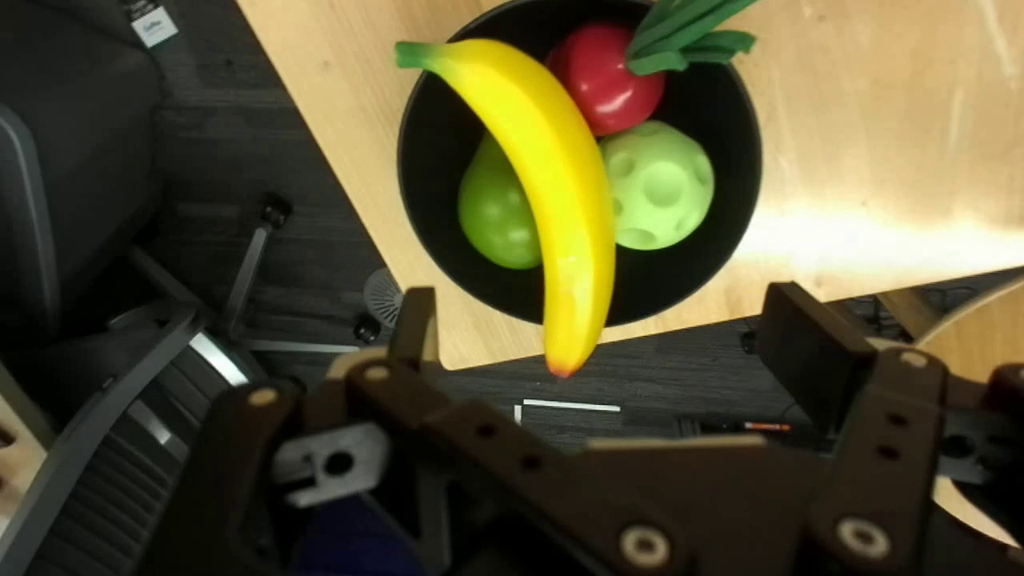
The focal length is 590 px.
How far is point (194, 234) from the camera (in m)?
1.48
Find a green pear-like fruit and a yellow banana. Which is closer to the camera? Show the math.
Green pear-like fruit: pixel (498, 220), depth ≈ 29.0 cm
Yellow banana: pixel (564, 177), depth ≈ 23.7 cm
Comparison: 23.7 < 29.0
Answer: yellow banana
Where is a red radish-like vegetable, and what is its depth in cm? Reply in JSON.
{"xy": [600, 76], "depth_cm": 24.3}
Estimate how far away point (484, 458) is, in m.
0.08
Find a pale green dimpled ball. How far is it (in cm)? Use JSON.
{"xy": [661, 188], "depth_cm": 27.0}
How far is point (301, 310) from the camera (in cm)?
158.0
